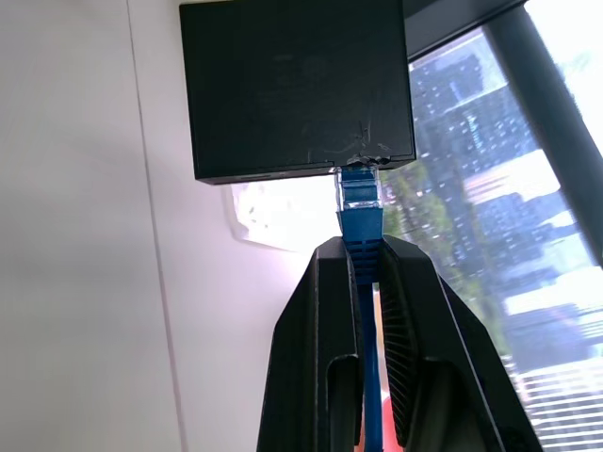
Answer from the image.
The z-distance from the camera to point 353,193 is 0.086 m.
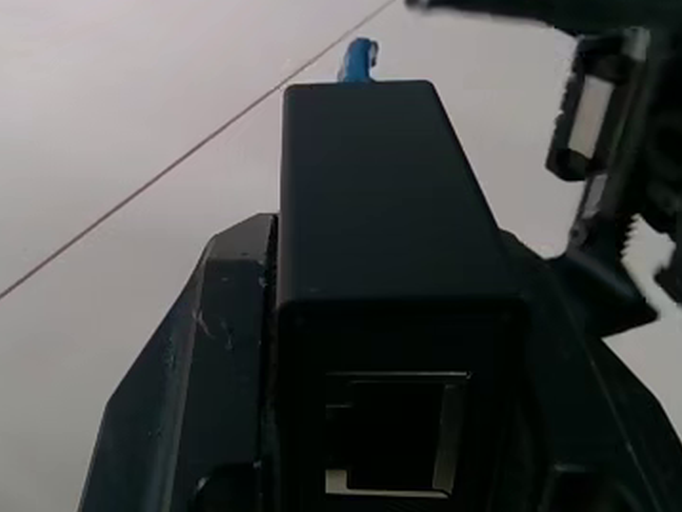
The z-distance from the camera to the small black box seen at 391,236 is 0.069 m.
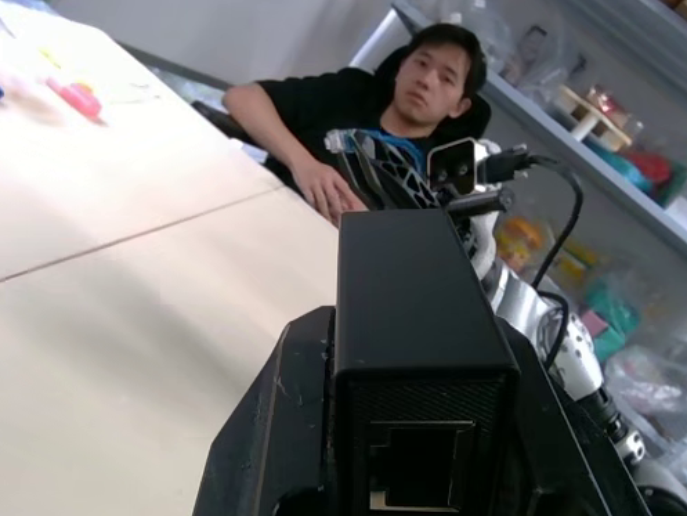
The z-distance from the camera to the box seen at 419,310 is 0.070 m.
